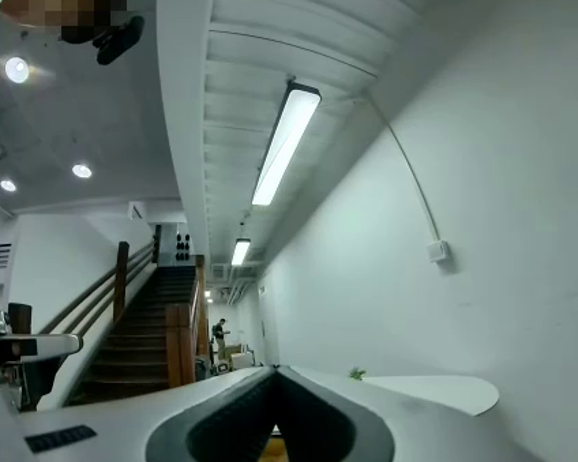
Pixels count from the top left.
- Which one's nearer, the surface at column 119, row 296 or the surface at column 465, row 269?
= surface at column 465, row 269
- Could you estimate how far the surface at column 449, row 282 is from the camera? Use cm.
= 81
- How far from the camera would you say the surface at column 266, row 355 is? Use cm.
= 385
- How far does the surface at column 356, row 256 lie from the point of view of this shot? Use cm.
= 150
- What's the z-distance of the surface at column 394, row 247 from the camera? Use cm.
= 116
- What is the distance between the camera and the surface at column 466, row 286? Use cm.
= 73
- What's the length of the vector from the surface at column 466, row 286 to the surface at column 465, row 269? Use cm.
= 8
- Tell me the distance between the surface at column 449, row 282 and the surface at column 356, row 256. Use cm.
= 73
